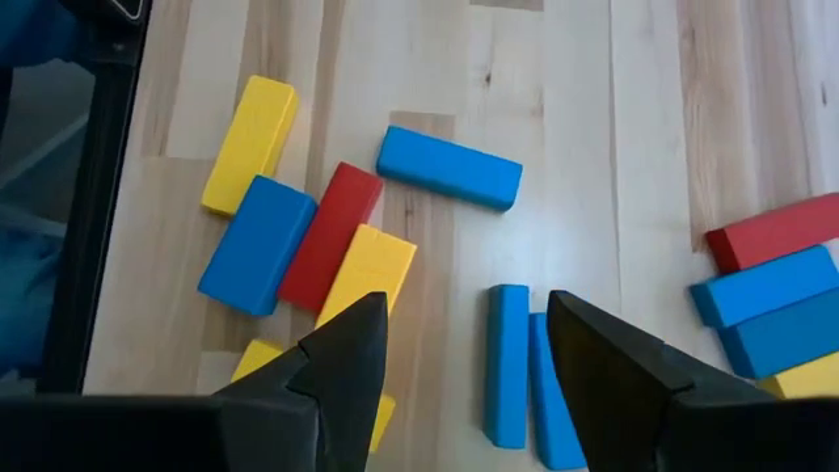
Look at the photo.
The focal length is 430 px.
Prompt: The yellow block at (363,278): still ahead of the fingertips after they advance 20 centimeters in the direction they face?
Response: No

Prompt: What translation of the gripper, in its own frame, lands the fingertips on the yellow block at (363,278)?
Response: Left: 3.9 centimeters, down: 3.1 centimeters, forward: 8.0 centimeters

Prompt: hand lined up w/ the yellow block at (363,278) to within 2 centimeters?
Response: No

